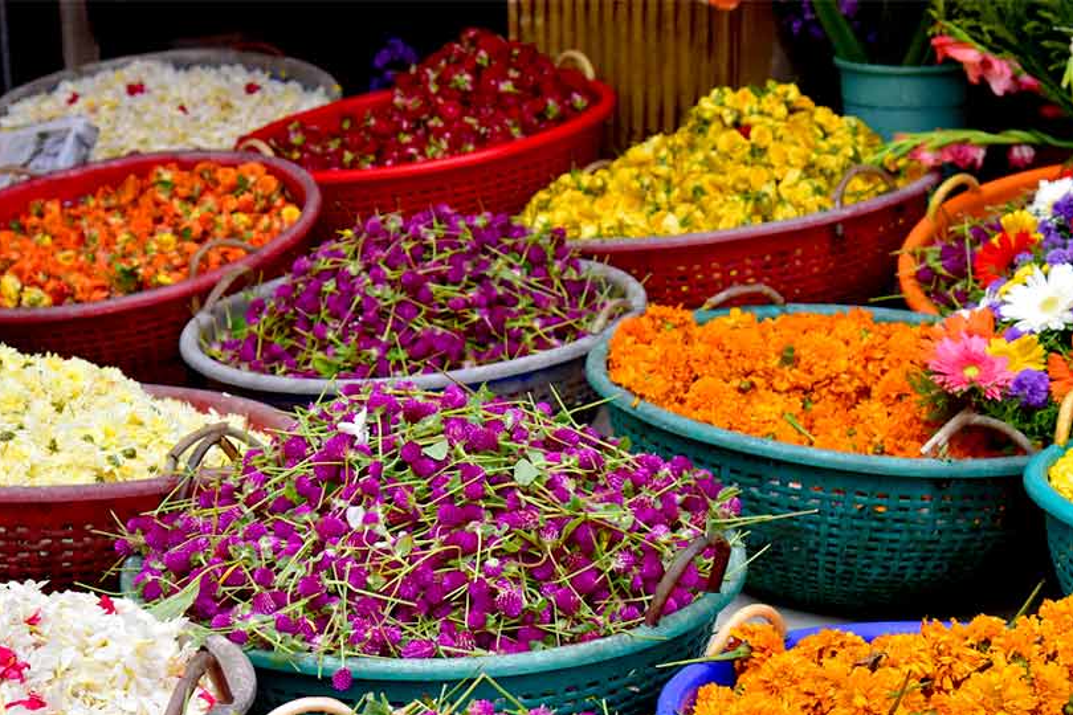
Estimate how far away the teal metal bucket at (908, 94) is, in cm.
432.8
